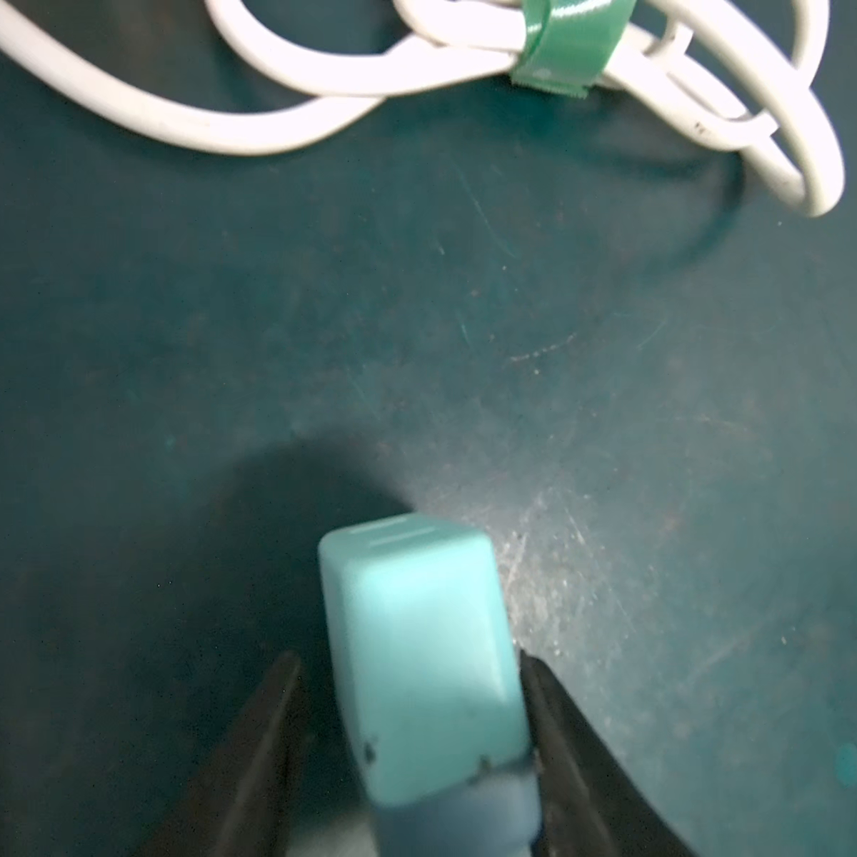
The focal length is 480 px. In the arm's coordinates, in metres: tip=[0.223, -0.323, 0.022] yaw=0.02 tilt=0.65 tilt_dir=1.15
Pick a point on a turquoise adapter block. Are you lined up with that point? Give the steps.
Turquoise adapter block: pixel (416, 630)
Spot straight below the gripper: (408, 685)
Gap right in the image ≈ -0.006 m
Gap up in the image ≈ 0.017 m
Image right, in the arm's axes = (cos(yaw), sin(yaw)) = (cos(0.02), sin(0.02)) = (1.000, 0.020)
Image up, in the arm's axes = (-sin(yaw), cos(yaw)) = (-0.020, 1.000)
Move = gap right × image right + gap up × image up = -0.006 × (1.000, 0.020) + 0.017 × (-0.020, 1.000) = (-0.006, 0.017) m
New position = tip + move = (0.223, -0.323) + (-0.006, 0.017) = (0.217, -0.306) m
Length of the move = √((-0.006)² + 0.017²) = 0.018 m
Lined up (within 0.02 m)? 0.018 < 0.02, so yes
